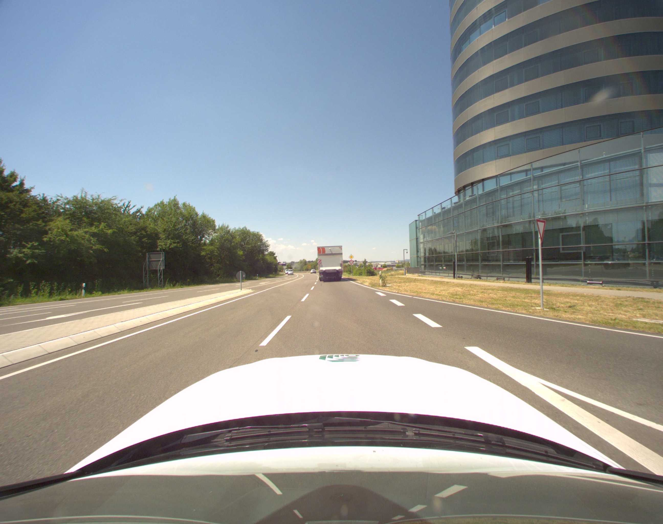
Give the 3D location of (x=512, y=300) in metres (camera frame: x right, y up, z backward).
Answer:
(6.92, -1.56, -9.73)

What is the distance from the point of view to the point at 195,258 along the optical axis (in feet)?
135

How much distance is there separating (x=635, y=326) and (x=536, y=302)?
331cm

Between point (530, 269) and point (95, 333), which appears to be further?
point (530, 269)

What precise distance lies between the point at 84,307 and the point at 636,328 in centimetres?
1905

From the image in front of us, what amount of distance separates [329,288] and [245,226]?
47.8 m

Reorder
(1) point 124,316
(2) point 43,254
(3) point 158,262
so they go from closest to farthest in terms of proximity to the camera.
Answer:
1. (1) point 124,316
2. (2) point 43,254
3. (3) point 158,262

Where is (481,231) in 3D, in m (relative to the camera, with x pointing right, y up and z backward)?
(14.45, 2.87, -24.60)

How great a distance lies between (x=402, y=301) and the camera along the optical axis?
9.73 m

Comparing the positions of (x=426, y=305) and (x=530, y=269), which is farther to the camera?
(x=530, y=269)

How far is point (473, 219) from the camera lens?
986 inches

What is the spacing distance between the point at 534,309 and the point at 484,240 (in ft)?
59.3

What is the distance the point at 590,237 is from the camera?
55.4 ft

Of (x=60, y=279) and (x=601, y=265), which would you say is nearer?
(x=601, y=265)

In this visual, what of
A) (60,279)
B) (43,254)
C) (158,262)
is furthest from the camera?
(158,262)

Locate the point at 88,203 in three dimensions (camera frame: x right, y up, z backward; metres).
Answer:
(-24.20, 5.51, -24.22)

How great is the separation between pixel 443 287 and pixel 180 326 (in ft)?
43.2

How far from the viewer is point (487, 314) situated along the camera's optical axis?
715cm

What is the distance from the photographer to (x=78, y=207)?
23.9m

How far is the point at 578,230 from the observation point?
1694cm

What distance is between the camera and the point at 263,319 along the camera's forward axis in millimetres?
6998

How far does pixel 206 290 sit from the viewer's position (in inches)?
810

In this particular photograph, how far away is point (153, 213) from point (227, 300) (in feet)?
107
